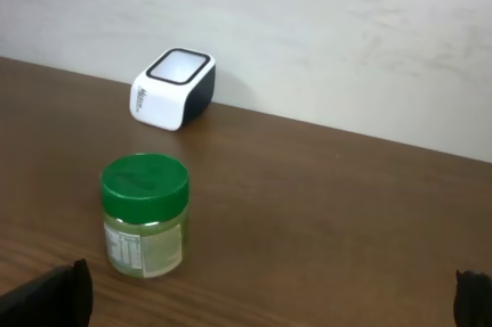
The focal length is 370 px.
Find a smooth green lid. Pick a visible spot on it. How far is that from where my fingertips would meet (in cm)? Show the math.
Where the fingertips would meet: pixel (264, 289), depth ≈ 9.5 cm
Smooth green lid: pixel (145, 178), depth ≈ 28.0 cm
Ahead = object depth − fingertip depth = 28.0 − 9.5 = 18.5 cm
Right of the fingertips ≈ -9.0 cm
Down from the fingertips ≈ -1.6 cm
Straight-line distance = √(ahead² + right² + down²) = √(18.5² + (-9.0)² + (-1.6)²) = 20.6 cm
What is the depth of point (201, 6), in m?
0.58
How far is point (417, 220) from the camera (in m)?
0.42
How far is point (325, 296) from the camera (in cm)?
31.1
